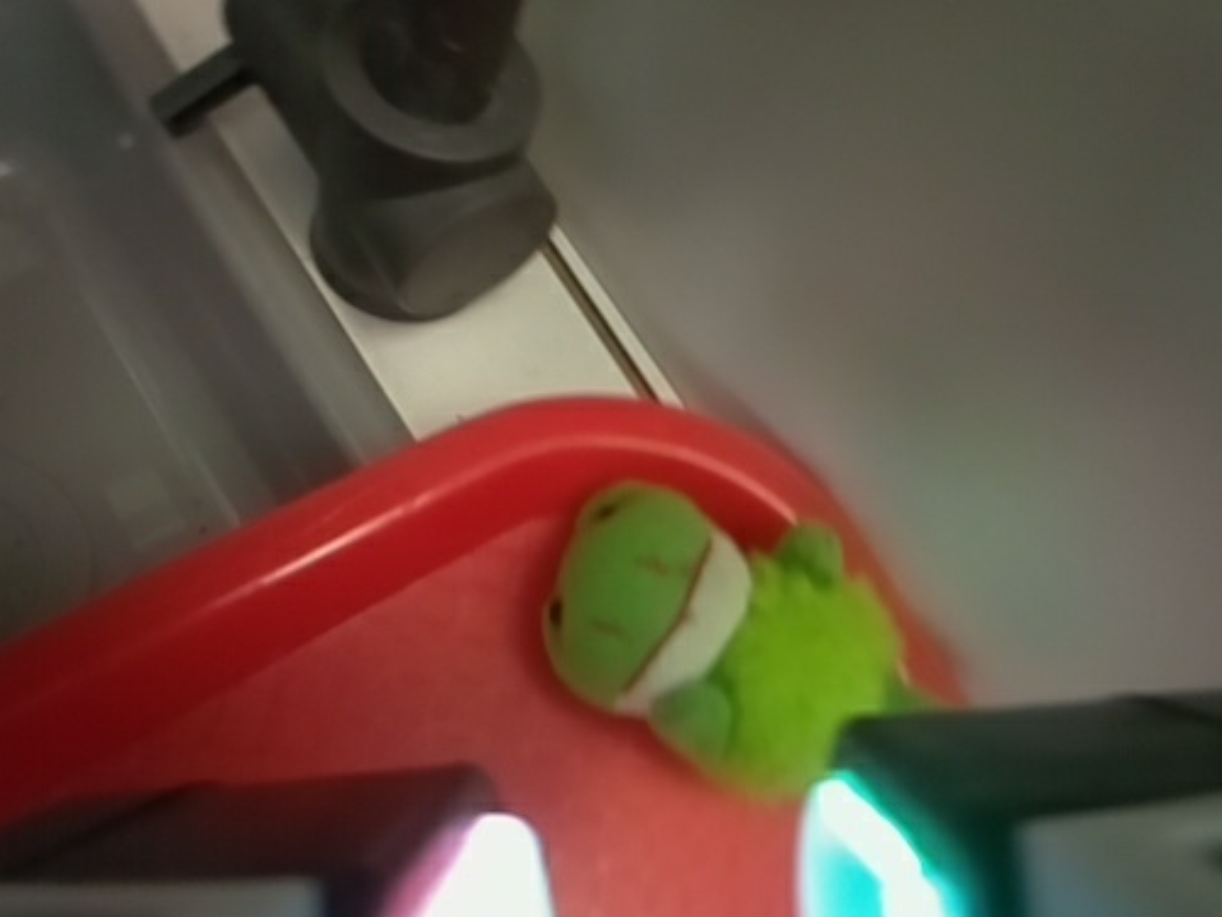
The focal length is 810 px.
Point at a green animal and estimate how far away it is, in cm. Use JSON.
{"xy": [751, 656], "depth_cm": 12.6}
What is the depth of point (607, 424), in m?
0.140
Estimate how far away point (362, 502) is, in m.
0.121
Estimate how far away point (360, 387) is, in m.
0.145
